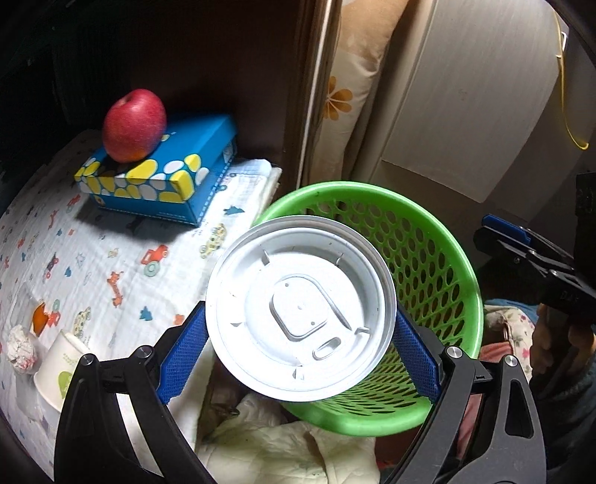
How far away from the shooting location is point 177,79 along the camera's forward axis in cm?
24.8

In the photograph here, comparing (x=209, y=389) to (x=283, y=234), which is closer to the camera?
(x=283, y=234)

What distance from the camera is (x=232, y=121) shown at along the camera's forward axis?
0.29m

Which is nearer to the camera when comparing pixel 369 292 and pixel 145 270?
pixel 369 292

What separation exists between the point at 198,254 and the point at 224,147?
0.472ft

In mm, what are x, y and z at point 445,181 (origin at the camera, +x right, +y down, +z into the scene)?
(401, -164, 526)

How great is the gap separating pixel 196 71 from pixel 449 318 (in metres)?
0.48

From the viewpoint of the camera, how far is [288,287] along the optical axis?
119 mm

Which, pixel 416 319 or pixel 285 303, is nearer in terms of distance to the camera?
pixel 285 303

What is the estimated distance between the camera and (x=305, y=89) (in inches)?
10.80

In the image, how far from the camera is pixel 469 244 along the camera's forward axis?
2.243ft

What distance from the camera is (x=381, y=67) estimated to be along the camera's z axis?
17.85 inches

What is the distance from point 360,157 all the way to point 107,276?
801 millimetres

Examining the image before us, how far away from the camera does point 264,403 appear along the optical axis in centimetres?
45.7

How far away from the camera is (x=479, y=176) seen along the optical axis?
470mm

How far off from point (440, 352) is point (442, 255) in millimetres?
229

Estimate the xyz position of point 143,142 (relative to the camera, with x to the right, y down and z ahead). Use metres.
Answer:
(-0.174, -0.110, 0.195)

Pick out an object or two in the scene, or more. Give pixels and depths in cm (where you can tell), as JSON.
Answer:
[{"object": "blue tissue box", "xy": [164, 175], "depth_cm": 20.0}, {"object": "green mesh basket", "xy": [439, 261]}, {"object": "red apple", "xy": [133, 124], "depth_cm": 17.4}, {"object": "white paper cup", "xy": [59, 369]}, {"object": "white plastic cup lid", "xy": [300, 309], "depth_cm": 11.3}, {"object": "crumpled tissue ball", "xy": [20, 347]}]
